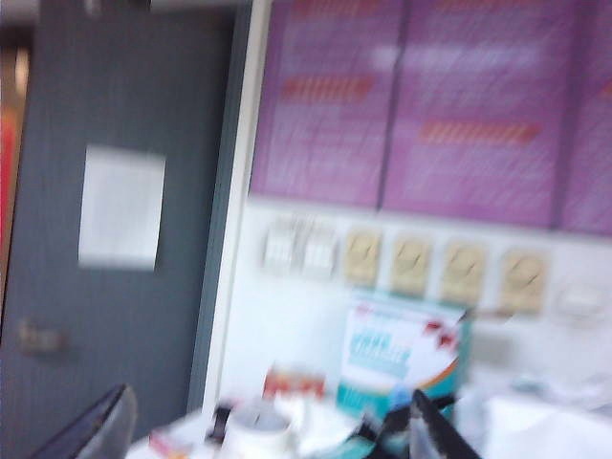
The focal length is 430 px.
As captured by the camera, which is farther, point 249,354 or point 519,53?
point 249,354

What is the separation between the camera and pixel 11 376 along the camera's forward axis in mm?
1088

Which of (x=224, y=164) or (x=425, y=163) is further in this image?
(x=224, y=164)

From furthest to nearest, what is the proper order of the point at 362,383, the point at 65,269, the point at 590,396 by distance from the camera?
the point at 65,269
the point at 362,383
the point at 590,396

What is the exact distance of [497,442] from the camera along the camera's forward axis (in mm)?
595

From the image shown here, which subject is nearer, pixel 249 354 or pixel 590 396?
pixel 590 396

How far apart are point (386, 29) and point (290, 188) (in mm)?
482

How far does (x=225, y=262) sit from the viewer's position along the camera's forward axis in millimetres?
1280

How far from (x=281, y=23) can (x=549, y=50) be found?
69.3cm

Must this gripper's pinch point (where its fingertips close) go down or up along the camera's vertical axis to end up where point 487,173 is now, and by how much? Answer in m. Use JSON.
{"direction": "up", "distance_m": 0.165}

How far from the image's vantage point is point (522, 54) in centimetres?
99.5

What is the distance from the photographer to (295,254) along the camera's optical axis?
3.964 feet

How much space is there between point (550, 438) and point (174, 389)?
1.031m

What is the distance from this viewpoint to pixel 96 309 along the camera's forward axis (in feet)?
3.845

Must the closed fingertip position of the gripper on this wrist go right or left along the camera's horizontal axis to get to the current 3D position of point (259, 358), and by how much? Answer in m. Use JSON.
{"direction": "left", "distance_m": 0.138}

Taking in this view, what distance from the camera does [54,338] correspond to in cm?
112.6

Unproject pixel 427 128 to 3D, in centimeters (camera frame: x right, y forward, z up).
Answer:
(28.7, 107.6, 24.6)

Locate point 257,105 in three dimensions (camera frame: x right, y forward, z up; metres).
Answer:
(-0.156, 1.265, 0.356)

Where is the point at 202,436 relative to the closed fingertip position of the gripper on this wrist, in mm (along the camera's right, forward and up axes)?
(-191, 706, -345)

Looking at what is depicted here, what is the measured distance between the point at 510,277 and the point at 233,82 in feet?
3.029

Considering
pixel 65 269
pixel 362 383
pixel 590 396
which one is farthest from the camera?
pixel 65 269

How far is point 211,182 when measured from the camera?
1.321 meters

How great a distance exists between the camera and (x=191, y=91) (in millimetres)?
1278

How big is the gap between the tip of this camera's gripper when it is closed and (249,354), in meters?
1.207

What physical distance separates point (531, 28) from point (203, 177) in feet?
3.058

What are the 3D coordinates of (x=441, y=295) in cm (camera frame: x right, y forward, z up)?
(31.3, 105.1, -16.2)

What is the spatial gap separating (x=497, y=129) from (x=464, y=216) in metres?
0.214
